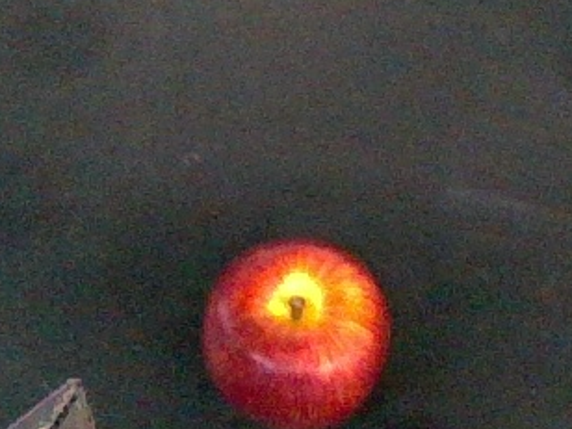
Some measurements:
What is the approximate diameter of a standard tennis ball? About 6.7 centimetres
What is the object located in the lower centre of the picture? A red apple
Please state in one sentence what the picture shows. The picture shows a red apple with a yellow patch around its stem on a dark surface, with part of a greyish object visible at the lower left corner.
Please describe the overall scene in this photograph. A shiny red apple with a yellow area around its short stem rests on a dark, plain surface. The tip of a greyish object is visible in the lower left corner. The remainder of the surface appears largely empty, and the image is somewhat grainy.
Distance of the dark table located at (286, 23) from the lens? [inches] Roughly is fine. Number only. 18
